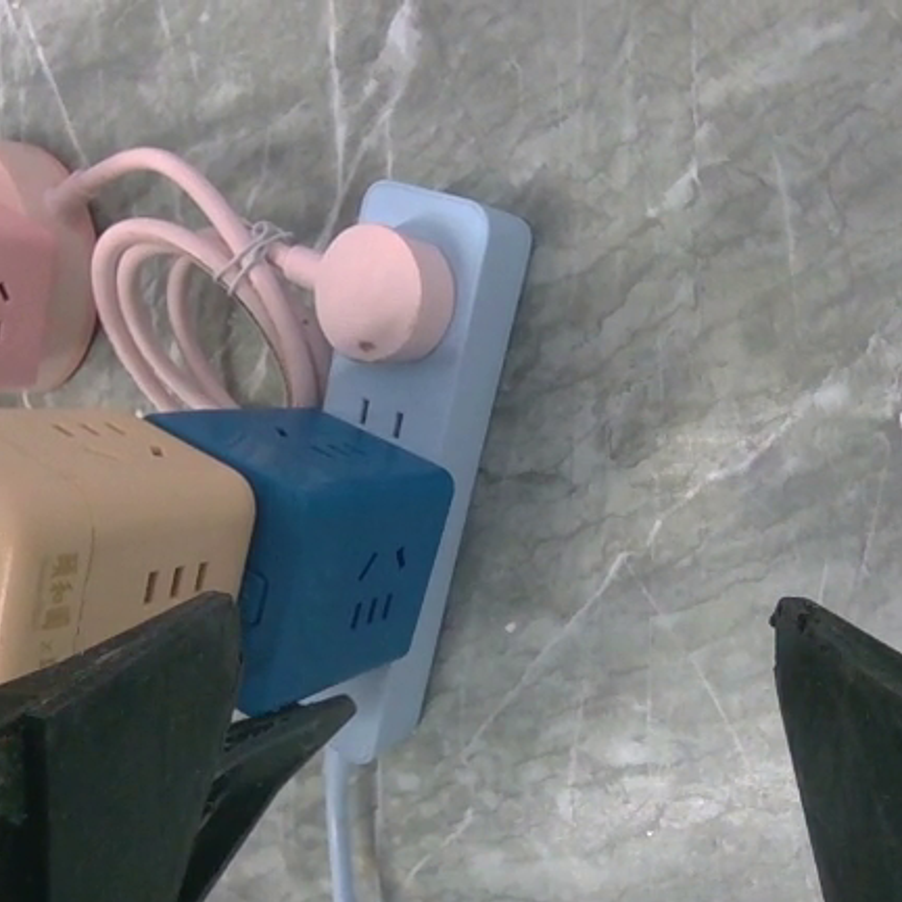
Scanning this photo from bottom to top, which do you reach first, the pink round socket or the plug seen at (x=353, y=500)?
The plug
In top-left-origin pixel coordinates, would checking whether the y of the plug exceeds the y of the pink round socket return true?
Yes
